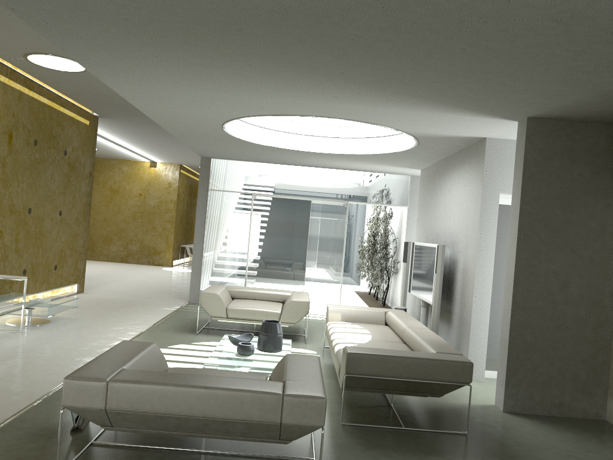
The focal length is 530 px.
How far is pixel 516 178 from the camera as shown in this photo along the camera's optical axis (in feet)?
16.3

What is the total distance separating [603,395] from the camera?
486cm

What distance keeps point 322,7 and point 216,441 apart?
2857mm

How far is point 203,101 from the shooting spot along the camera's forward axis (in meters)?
5.31

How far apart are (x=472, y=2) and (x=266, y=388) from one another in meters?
2.33

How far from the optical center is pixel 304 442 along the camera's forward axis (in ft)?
12.3

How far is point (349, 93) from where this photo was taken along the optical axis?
456 cm

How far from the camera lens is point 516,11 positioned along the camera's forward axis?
2.71 meters

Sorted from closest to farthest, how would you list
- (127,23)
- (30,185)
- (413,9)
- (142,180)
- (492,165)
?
(413,9) → (127,23) → (492,165) → (30,185) → (142,180)

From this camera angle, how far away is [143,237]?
1691 centimetres

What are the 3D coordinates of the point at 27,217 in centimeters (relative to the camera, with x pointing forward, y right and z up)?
(771, -405, 18)

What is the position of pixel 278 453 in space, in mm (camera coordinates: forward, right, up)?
(3545, -190, -1489)

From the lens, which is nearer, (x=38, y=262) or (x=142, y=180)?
(x=38, y=262)

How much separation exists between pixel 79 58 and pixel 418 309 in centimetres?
609

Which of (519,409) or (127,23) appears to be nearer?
(127,23)

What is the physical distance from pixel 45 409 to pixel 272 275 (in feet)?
19.7

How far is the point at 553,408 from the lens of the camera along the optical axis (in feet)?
15.9

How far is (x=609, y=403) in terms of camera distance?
15.8ft

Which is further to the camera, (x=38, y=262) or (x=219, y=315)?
(x=38, y=262)

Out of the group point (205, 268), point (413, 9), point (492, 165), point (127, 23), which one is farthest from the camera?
point (205, 268)

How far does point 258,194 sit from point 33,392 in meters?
5.95

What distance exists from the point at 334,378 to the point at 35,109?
5.76 meters

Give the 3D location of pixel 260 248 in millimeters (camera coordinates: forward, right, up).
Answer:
(9786, -844, -337)
